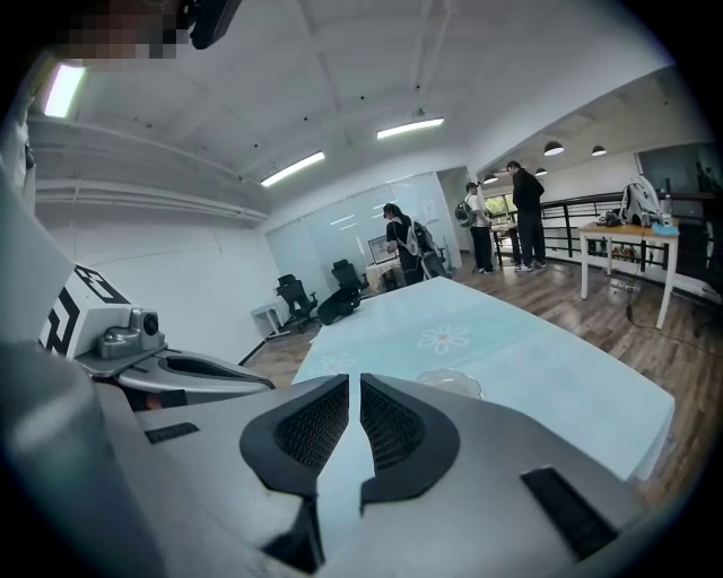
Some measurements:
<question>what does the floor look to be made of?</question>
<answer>wood or wood-look planks</answer>
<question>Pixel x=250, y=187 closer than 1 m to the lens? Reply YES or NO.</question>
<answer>NO</answer>
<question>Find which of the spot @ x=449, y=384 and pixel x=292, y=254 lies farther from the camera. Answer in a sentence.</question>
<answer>Between the spot @ x=449, y=384 and pixel x=292, y=254, the greater distance from the camera belongs to pixel x=292, y=254.</answer>
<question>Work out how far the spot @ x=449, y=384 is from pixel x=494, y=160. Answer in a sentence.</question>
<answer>The distance separating the spot @ x=449, y=384 and pixel x=494, y=160 is roughly 4.20 m.</answer>
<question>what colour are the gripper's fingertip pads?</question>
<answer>black</answer>
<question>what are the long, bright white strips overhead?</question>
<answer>ceiling lights</answer>
